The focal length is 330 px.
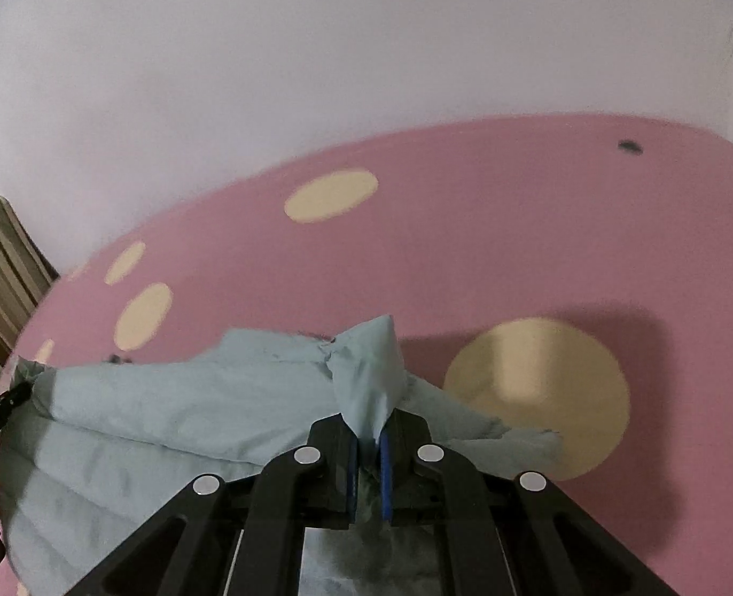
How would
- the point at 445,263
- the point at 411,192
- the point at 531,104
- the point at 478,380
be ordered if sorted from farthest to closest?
the point at 531,104
the point at 411,192
the point at 445,263
the point at 478,380

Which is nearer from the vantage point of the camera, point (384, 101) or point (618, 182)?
point (618, 182)

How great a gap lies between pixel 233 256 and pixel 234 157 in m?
0.27

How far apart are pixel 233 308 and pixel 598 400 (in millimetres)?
288

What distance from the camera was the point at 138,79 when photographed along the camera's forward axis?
1.220 feet

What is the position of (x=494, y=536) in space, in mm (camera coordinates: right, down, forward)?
(24, 45, 46)

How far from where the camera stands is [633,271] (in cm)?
18.4

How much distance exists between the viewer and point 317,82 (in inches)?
15.90

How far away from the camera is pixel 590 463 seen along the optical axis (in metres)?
0.12

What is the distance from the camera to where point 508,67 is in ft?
1.16

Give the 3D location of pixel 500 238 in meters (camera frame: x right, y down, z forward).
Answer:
(0.106, -0.048, 0.242)

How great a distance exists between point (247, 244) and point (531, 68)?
465 millimetres

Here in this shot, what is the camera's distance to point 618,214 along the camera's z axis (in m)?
0.22

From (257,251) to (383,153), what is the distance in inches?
8.17

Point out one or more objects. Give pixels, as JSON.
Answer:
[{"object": "garment", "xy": [178, 422]}]

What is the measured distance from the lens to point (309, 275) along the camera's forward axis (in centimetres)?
27.7

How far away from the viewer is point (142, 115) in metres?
0.42

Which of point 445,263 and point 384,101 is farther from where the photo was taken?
point 384,101
